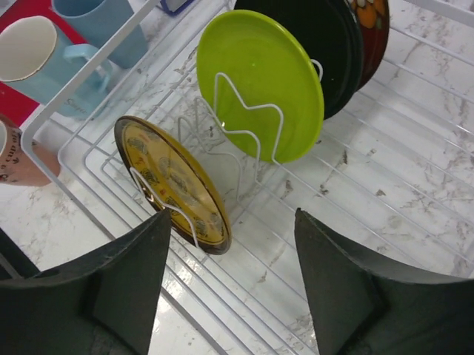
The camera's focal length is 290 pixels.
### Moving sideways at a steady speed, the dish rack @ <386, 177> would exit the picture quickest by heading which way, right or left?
Right

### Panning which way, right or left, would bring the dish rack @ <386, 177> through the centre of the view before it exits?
Right

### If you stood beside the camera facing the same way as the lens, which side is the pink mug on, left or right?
Left

